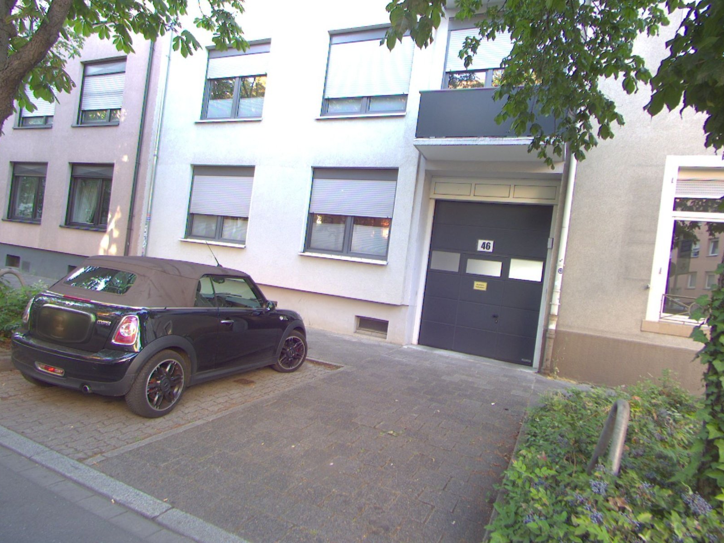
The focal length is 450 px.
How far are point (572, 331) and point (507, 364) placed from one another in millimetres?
1386

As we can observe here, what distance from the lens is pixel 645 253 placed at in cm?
742

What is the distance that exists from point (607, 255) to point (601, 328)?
1210mm

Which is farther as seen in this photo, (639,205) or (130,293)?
(639,205)

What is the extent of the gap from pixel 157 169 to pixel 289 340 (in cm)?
815

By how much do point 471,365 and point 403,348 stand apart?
1545 mm

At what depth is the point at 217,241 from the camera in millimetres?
11335

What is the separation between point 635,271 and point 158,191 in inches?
445

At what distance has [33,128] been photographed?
49.3 feet

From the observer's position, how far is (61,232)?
45.3ft

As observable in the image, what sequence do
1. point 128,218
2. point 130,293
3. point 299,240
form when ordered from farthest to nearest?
point 128,218, point 299,240, point 130,293

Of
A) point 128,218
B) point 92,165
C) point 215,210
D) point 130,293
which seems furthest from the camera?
point 92,165

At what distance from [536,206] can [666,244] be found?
2.28m

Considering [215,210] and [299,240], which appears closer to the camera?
[299,240]

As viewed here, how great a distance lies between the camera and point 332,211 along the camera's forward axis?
9.96m

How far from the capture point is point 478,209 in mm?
9192

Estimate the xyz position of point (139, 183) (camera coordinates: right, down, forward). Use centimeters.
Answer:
(-618, -235, 1245)

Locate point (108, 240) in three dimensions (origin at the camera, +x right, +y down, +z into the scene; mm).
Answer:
(-7282, -865, 12856)

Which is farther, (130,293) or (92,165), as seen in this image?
(92,165)

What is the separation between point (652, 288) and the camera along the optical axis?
7366 mm

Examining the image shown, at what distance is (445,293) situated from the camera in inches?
371

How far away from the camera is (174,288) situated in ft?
14.7

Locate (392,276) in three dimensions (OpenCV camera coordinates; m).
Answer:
(0.63, 0.10, 9.16)
